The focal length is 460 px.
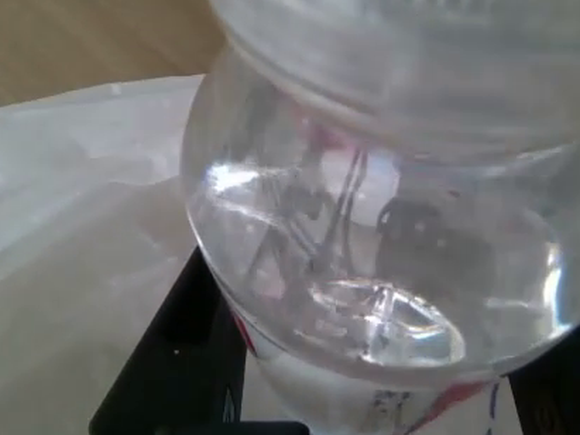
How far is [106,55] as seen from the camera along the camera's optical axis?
0.866ft

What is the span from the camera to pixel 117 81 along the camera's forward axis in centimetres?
25.3

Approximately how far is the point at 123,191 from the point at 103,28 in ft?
0.389

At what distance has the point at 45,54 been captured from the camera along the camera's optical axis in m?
0.265

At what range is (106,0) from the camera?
0.291 meters

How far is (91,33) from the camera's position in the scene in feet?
0.901

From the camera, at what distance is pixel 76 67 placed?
10.21 inches

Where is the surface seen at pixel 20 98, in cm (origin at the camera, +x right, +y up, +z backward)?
(-13.7, 6.1, -24.7)

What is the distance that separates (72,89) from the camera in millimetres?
250

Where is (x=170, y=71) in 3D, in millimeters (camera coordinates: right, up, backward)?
(-64, 79, -256)

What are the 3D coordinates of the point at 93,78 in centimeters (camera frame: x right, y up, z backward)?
(-10.3, 7.4, -25.4)

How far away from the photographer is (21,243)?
0.666 feet

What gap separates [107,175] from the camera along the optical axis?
0.715 feet
